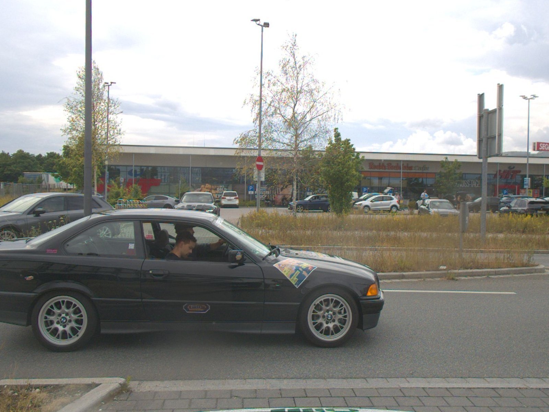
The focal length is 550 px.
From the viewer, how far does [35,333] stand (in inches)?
216

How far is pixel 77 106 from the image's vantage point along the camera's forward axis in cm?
2448

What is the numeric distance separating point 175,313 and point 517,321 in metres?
4.35

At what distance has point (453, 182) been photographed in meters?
65.4

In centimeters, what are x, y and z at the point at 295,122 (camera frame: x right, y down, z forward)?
(85, -330, 2284)

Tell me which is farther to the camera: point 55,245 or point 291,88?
point 291,88

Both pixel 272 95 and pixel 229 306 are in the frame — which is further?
pixel 272 95

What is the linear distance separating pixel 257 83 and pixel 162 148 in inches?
1576

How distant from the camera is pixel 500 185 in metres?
74.1

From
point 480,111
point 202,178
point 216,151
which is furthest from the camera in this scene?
point 202,178

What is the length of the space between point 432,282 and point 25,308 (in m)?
6.64

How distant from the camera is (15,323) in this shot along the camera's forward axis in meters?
5.41

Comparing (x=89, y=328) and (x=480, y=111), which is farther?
(x=480, y=111)

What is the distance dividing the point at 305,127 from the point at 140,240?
1750 centimetres

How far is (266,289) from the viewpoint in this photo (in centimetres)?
572

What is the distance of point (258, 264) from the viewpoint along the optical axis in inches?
231

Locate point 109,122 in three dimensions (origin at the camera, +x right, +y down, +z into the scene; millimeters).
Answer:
(-7288, -3530, 24644)

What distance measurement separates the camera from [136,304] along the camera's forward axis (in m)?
5.52

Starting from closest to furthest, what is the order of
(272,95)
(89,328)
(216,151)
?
(89,328), (272,95), (216,151)

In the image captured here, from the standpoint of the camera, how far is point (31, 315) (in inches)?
216

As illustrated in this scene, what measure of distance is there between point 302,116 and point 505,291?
49.4 feet

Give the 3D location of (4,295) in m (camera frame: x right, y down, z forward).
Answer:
(-2.65, 0.84, 5.49)

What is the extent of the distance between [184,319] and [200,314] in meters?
0.17
